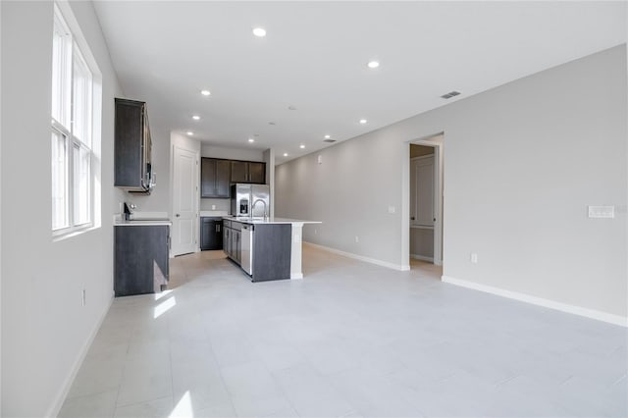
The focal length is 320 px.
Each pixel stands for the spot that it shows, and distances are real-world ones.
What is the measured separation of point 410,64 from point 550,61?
1.55 metres

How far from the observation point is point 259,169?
907 centimetres

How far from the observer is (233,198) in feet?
28.0

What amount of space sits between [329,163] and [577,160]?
218 inches

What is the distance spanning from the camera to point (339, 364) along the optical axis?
2.29m

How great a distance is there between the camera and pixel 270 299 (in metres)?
3.90

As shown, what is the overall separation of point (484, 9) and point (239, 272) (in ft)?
15.7

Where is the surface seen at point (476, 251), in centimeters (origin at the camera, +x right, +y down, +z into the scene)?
(233, 61, 456)

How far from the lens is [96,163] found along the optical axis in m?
2.99

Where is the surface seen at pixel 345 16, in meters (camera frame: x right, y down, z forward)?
(0.28, -1.68, 2.77)

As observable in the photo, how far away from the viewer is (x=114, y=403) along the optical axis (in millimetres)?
1807

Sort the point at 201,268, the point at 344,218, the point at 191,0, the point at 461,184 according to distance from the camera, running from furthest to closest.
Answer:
the point at 344,218, the point at 201,268, the point at 461,184, the point at 191,0

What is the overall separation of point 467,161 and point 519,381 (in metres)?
3.34

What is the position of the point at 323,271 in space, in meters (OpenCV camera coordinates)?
(0.17, 1.13, 5.74)

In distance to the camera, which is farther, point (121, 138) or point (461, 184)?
point (461, 184)

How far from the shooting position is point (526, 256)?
3957 mm

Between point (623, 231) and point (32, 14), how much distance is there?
4.82 meters

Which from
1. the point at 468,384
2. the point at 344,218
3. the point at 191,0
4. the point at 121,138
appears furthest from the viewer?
the point at 344,218

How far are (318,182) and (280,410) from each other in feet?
24.5

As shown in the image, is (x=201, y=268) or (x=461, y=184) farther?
(x=201, y=268)

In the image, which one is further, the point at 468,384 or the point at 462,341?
the point at 462,341

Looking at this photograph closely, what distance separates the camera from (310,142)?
8.06 meters

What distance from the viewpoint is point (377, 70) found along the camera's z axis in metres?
3.82
